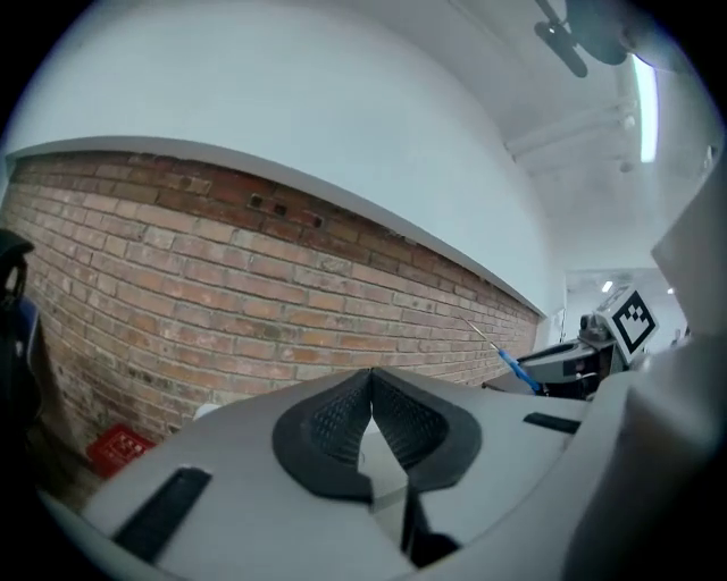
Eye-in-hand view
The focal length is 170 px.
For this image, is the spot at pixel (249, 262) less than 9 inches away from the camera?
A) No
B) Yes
A) No

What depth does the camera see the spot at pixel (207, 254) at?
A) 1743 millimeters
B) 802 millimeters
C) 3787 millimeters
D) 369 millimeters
D) 369 millimeters

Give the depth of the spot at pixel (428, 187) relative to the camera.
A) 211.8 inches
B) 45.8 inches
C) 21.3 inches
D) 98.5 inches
C) 21.3 inches

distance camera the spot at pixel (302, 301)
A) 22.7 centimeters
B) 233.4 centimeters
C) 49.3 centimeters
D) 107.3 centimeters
C) 49.3 centimeters

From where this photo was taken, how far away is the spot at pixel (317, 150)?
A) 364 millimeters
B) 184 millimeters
A) 364 millimeters

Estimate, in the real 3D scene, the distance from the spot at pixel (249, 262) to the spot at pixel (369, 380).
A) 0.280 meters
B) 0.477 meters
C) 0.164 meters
B) 0.477 meters

